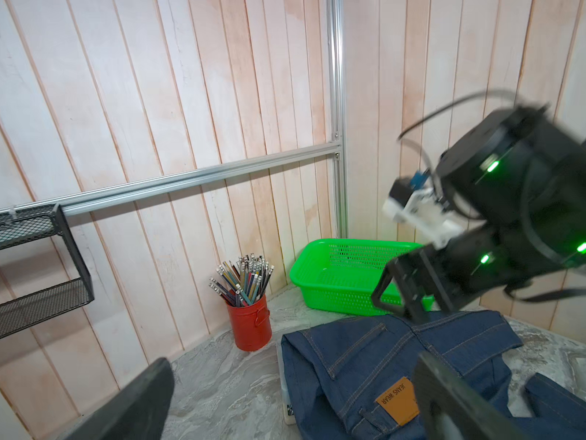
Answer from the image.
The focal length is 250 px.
Operator: Which of point x=474, y=268 and the jeans near x=348, y=361 is at the front, depth-wise?
Robot: Point x=474, y=268
Operator: Tell me which of point x=18, y=286 and point x=474, y=108 is more distant from the lens.
Robot: Point x=474, y=108
Operator: Let me know the depth of point x=351, y=40. [inches] Spell it out.
Robot: Twenty-eight inches
